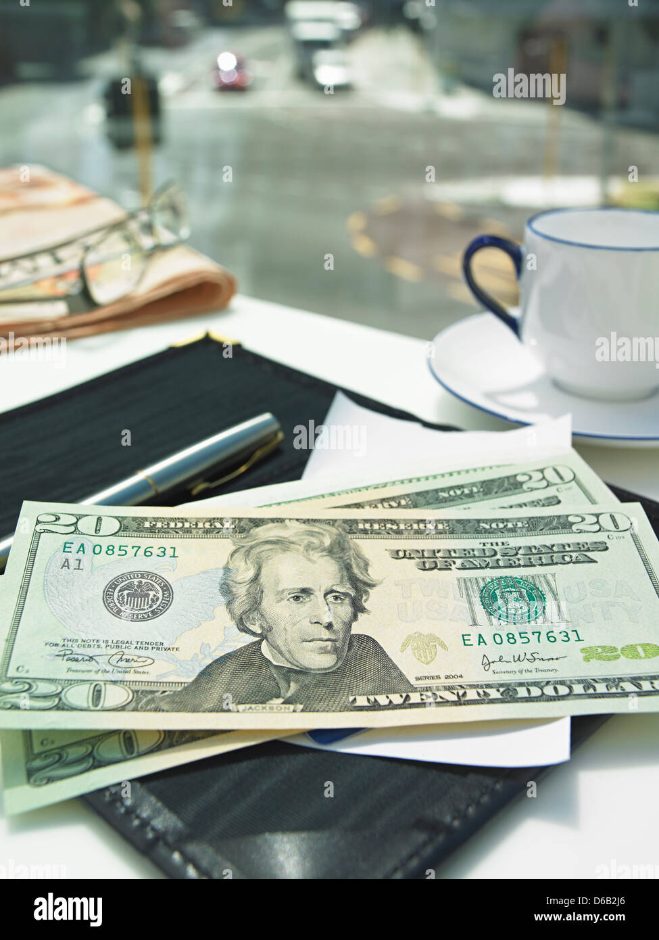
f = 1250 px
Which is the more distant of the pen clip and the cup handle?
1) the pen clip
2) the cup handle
2) the cup handle
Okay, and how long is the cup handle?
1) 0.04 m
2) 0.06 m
1) 0.04 m
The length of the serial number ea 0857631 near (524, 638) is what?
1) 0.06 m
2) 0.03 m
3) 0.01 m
2) 0.03 m
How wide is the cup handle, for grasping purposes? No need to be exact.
0.02 m.
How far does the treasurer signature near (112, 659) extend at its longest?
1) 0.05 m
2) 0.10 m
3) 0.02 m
3) 0.02 m
